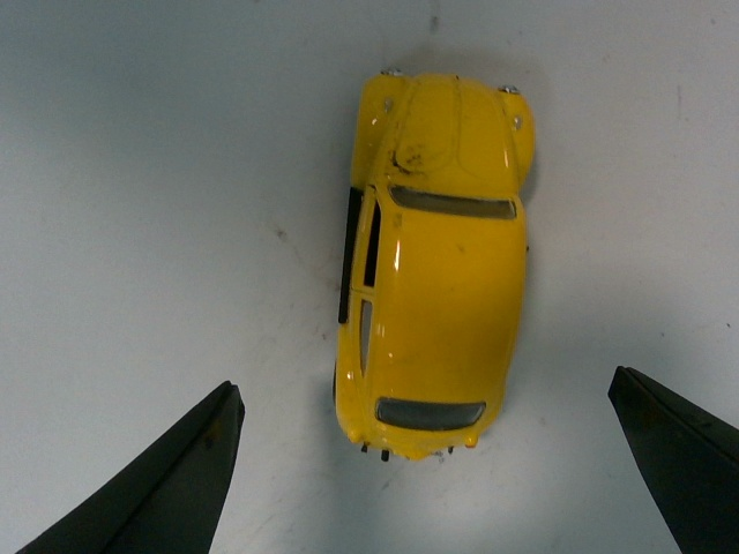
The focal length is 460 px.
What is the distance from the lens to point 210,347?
132 mm

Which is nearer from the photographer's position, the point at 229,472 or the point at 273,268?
the point at 229,472

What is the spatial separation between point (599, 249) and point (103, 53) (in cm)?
16.1

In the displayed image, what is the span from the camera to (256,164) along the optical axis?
13.1 cm

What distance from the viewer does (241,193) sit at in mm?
131

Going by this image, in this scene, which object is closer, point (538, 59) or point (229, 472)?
point (229, 472)

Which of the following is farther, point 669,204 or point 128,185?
point 669,204

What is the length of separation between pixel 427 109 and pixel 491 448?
10.6 cm

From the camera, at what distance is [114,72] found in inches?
5.00

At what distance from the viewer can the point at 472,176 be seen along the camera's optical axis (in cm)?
10.5

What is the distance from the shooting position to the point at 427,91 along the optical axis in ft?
0.35

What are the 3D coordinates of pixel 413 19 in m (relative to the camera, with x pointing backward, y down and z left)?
(-0.134, -0.077, -0.013)

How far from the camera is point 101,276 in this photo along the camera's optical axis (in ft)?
0.42

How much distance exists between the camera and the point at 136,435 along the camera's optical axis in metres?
0.13

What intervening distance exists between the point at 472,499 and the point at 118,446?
0.11 metres

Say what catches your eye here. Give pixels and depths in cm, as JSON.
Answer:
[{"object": "toy", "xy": [438, 260], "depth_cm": 9.8}]

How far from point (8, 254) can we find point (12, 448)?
0.179ft

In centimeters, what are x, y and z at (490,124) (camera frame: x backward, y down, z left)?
(-10.7, -3.7, -2.8)
